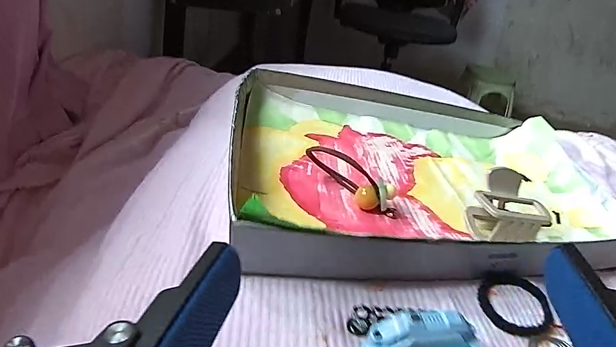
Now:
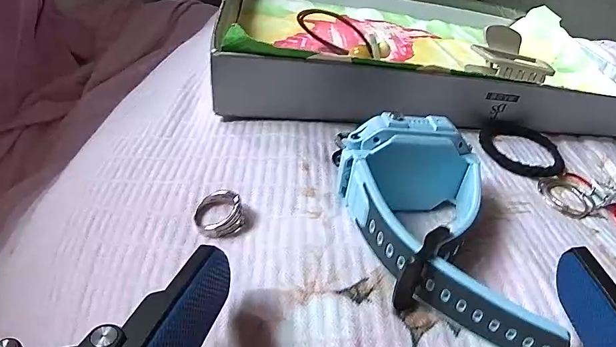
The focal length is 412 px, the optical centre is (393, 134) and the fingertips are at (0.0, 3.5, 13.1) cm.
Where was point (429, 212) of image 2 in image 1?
out of view
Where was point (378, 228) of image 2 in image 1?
out of view
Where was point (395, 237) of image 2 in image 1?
out of view
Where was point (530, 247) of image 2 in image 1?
out of view
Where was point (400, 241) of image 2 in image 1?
out of view
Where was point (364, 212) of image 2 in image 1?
out of view
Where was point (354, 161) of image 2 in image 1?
out of view
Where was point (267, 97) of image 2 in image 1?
[284, 261]
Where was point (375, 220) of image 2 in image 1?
out of view
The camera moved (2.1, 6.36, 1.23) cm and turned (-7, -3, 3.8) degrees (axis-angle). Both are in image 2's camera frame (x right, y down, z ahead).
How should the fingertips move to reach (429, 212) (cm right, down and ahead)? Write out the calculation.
Match in image 1: out of view, so can't triangulate
Estimated depth ≈ 16.6 cm
Right of the camera = (x - centre x) × depth / focal length = (429 - 393) × 16.6 / 412 = 1.5 cm
Down from the camera = (y - centre y) × depth / focal length = (212 - 134) × 16.6 / 412 = 3.1 cm
From the fingertips = (right, down, depth) - fingertips = (1.5, 3.1, 16.6) - (0.0, 3.5, 13.1) = (1.5, -0.4, 3.5) cm
Between the fingers? no
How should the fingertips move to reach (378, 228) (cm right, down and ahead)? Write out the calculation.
Match in image 1: out of view, so can't triangulate
Estimated depth ≈ 13.1 cm
Right of the camera = (x - centre x) × depth / focal length = (378 - 393) × 13.1 / 412 = -0.5 cm
Down from the camera = (y - centre y) × depth / focal length = (228 - 134) × 13.1 / 412 = 3.0 cm
From the fingertips = (right, down, depth) - fingertips = (-0.5, 3.0, 13.1) - (0.0, 3.5, 13.1) = (-0.5, -0.5, 0.0) cm
Between the fingers? yes
